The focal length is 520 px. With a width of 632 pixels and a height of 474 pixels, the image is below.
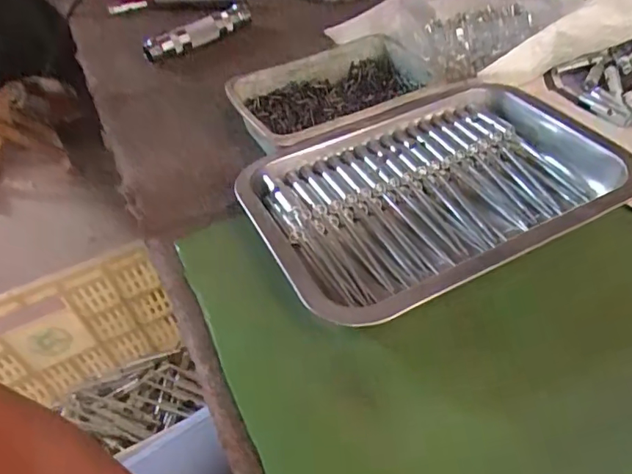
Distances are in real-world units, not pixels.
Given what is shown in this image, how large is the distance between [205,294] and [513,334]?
207mm

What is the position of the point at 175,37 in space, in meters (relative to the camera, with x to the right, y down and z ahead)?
(-0.162, -0.229, 0.630)

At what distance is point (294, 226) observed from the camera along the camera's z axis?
1.244ft

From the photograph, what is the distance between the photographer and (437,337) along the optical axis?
31.5 centimetres

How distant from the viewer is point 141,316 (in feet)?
3.115

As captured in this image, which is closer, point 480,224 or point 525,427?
point 525,427

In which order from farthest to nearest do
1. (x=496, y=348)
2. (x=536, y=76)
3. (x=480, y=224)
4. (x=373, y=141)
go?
(x=536, y=76) → (x=373, y=141) → (x=480, y=224) → (x=496, y=348)

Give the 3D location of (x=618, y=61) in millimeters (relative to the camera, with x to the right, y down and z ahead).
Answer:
(290, -168, 497)

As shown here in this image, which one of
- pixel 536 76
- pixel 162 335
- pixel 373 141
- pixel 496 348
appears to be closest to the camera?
pixel 496 348

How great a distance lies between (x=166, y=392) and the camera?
3.021 feet

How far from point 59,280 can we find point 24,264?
712mm

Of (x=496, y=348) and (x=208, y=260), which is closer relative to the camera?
(x=496, y=348)

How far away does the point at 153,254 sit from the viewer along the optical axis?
0.417m

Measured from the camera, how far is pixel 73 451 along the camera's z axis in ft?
0.899

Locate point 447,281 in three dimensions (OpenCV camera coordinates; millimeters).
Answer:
(77, 26, 302)

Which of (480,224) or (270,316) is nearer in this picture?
(270,316)

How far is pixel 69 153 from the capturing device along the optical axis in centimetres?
152.2

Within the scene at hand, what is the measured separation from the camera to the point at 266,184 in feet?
1.323

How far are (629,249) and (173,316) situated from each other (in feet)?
2.643

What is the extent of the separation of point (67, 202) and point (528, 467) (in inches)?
56.17

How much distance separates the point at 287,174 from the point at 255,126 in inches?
2.23

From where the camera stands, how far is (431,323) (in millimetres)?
325

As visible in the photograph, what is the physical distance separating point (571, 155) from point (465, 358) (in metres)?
0.195
